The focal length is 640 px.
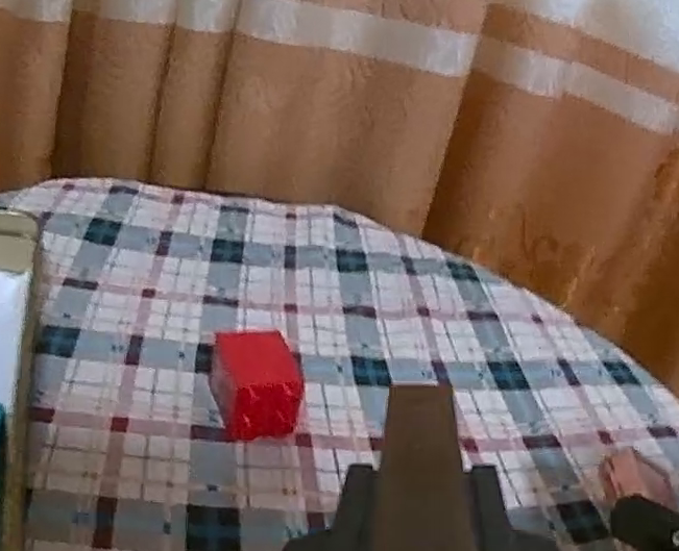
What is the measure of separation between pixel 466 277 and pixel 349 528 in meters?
0.352

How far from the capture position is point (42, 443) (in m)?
0.240

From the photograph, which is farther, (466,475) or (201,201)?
(201,201)

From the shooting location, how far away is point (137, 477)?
23.8 cm

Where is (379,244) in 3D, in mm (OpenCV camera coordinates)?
(28, -22, 448)

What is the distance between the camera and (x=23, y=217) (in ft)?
0.954

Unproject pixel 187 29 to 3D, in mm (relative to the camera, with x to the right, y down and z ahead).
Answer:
(-119, -187, 452)

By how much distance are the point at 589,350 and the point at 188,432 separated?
256 millimetres

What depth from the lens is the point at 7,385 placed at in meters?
0.247

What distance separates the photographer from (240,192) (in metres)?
0.507

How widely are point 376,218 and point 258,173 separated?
10.1cm

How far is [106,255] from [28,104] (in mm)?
190

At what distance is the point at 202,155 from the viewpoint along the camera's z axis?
50.3 centimetres

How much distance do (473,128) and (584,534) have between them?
1.231 feet

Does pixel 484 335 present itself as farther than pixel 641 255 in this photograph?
No

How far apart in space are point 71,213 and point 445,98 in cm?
27.9

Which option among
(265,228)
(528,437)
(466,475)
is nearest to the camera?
(466,475)

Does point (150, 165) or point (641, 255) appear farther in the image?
point (641, 255)

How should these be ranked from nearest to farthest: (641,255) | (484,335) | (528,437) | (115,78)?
(528,437) < (484,335) < (115,78) < (641,255)

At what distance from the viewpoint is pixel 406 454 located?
0.114 m

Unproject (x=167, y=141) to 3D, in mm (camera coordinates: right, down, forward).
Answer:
(-140, -109, 495)

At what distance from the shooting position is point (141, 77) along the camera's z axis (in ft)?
1.541

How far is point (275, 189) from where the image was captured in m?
0.513
